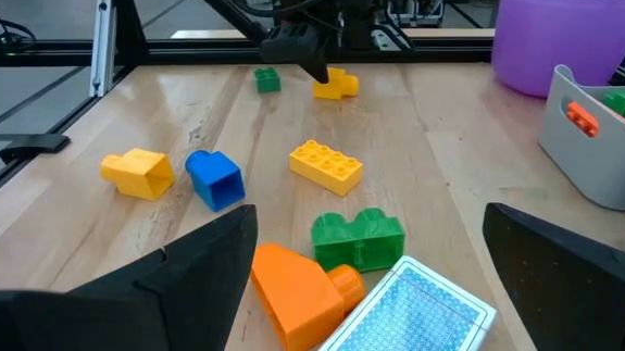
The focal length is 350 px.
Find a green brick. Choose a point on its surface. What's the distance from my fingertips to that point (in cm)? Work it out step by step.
Where the fingertips would meet: at (369, 217), depth: about 10.9 cm
Green brick: at (357, 238), depth: about 23.8 cm
Forward = object depth - fingertip depth = 23.8 - 10.9 = 12.9 cm
Right of the fingertips: about 0.4 cm
Down from the fingertips: about 3.7 cm
Total distance = sqrt(forward^2 + right^2 + down^2) = sqrt(12.9^2 + 0.4^2 + 3.7^2) = 13.4 cm
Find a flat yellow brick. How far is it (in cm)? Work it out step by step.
Position in the image: (325, 164)
Edges: (293, 150), (358, 182)
Span in the image = sqrt((358 - 293)^2 + (182 - 150)^2) = 72 px
True span: about 6.8 cm
Distance from the camera = focal length * true span / span in the image = 350 * 6.8 / 72 = 33.1 cm
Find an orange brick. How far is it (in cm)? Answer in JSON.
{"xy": [296, 285], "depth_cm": 20.9}
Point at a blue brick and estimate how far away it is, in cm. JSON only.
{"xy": [215, 177], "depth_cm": 28.9}
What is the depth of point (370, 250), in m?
0.243
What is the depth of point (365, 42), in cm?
56.4
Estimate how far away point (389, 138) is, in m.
0.393
